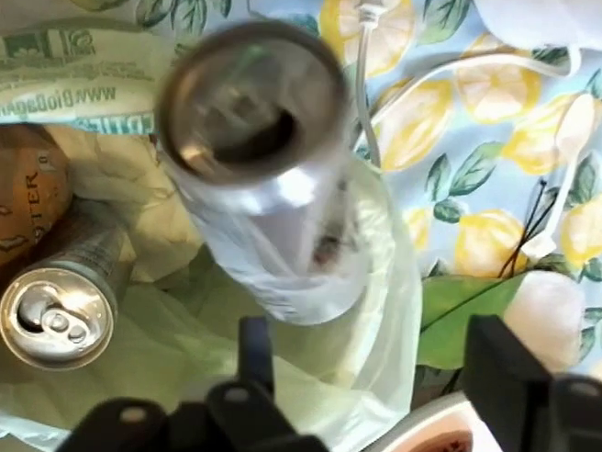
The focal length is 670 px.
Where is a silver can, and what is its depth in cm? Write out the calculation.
Position in the image: (58, 304)
Opposite edges: (37, 262), (115, 322)
Apparent size = √((115 − 37)² + (322 − 262)²) = 98 px
Actual size ≈ 4.8 cm
Depth = focal length × actual size ÷ apparent size = 670 × 4.8 ÷ 98 = 32.8 cm
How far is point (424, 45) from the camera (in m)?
0.510
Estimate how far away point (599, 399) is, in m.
0.122
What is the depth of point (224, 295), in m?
0.445
